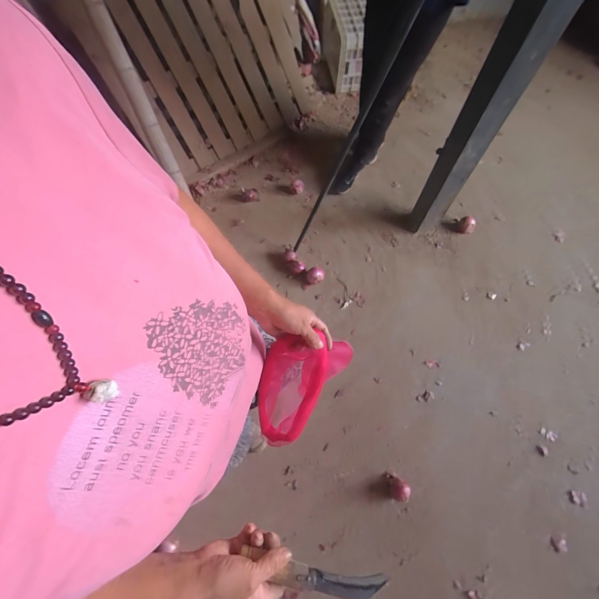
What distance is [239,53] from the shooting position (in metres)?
1.592

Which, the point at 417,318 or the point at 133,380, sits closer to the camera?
the point at 133,380

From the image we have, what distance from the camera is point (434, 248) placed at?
158.2 centimetres

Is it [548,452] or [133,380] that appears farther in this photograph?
[548,452]

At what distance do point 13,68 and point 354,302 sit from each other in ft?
4.639

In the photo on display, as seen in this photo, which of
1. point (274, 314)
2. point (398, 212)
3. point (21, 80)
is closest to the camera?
point (21, 80)

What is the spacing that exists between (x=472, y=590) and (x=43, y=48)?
1656mm

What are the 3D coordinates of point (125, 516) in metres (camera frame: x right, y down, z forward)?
(-0.116, 0.146, 0.196)

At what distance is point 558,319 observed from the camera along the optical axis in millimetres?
1407

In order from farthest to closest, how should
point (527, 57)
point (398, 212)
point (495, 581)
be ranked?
point (398, 212) → point (495, 581) → point (527, 57)

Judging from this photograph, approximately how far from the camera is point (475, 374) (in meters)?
1.327

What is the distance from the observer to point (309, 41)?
1787 mm

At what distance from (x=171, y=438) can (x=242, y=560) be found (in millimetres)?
243

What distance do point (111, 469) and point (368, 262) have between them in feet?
4.880

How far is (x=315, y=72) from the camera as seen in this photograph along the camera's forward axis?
6.641ft

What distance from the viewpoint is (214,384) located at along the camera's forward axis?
256 millimetres

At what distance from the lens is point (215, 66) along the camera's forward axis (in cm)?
155.0

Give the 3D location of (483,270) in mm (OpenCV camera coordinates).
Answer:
(953, -152, 1515)

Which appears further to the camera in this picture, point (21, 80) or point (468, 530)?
point (468, 530)

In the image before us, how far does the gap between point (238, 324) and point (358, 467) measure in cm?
120.0

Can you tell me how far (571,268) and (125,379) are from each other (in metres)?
1.976

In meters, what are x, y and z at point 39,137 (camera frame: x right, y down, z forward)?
(-0.139, -0.086, 0.156)

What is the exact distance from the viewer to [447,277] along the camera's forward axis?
5.024ft
